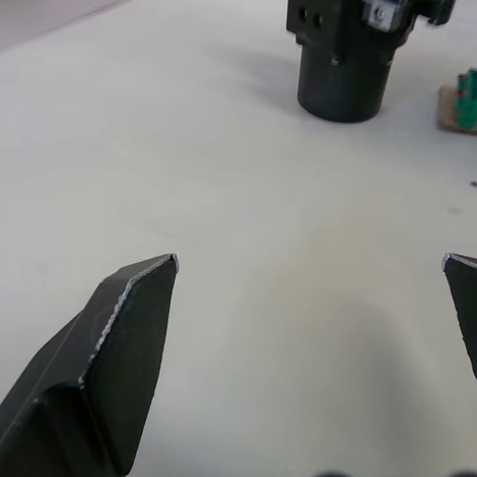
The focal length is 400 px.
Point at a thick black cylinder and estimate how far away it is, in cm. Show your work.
Pixel: (337, 90)
Opposite edges: (299, 81), (383, 87)
Size in the image = √((383 − 299)² + (87 − 81)²) = 84 px
Real size ≈ 4.6 cm
Depth = focal length × real size / size in the image = 400 × 4.6 / 84 = 21.9 cm
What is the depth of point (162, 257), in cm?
9.4
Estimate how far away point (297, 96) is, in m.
0.242
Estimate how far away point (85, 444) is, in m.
0.061
